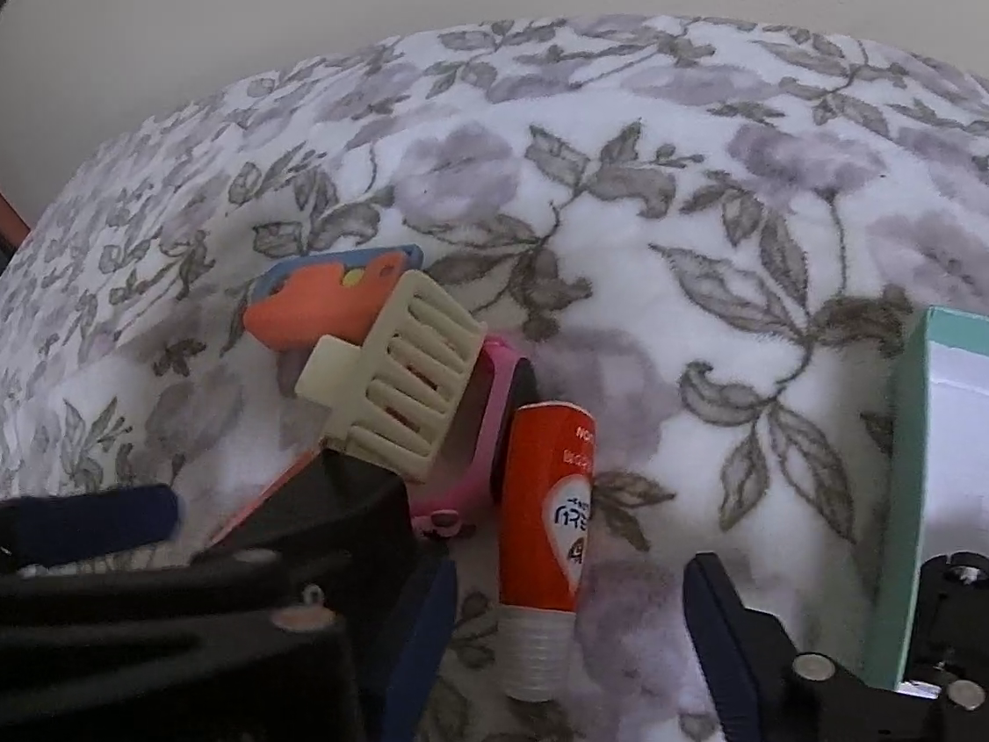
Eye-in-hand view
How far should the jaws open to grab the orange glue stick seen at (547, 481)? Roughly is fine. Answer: About 2 cm.
